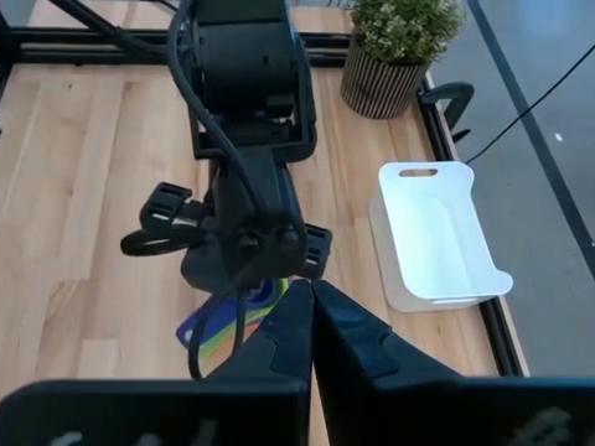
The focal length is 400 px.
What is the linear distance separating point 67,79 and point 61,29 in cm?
11.1

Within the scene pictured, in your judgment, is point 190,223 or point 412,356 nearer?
point 412,356

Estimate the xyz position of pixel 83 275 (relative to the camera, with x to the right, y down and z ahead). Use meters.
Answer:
(-0.284, 0.070, 0.517)

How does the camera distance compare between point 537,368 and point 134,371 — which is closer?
point 134,371

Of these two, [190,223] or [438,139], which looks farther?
[438,139]

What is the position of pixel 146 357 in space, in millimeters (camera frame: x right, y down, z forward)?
(-184, 164, 479)

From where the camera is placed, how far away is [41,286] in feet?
1.650

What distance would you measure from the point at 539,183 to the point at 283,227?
1.915m

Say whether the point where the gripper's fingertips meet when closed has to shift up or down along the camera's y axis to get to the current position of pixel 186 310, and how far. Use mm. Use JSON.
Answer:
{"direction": "down", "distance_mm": 94}

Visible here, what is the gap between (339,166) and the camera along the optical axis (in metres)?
0.655

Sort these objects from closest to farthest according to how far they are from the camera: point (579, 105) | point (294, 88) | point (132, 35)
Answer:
1. point (294, 88)
2. point (132, 35)
3. point (579, 105)

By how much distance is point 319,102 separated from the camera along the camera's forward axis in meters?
0.719

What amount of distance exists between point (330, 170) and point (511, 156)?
156.1 cm

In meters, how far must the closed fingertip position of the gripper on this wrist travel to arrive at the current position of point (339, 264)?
0.467

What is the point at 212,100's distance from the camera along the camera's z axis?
255mm

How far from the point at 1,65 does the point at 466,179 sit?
773 mm

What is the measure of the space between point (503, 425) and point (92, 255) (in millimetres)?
578

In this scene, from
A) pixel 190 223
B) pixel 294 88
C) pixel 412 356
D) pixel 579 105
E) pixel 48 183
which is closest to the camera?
pixel 412 356

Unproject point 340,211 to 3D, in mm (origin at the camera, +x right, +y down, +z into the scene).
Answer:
(64, -18, 614)

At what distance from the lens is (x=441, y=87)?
71.6 centimetres

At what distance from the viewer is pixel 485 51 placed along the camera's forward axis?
224.4cm

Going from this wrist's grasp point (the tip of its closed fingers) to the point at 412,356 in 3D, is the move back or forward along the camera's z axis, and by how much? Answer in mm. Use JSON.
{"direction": "back", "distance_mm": 43}

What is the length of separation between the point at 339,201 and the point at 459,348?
262 millimetres

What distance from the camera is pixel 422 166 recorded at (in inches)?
22.59

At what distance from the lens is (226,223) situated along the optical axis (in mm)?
250

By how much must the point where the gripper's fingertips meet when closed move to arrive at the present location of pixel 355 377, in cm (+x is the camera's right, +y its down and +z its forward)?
(0.5, 0.6, -4.3)

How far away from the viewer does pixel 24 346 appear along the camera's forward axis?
0.466 metres
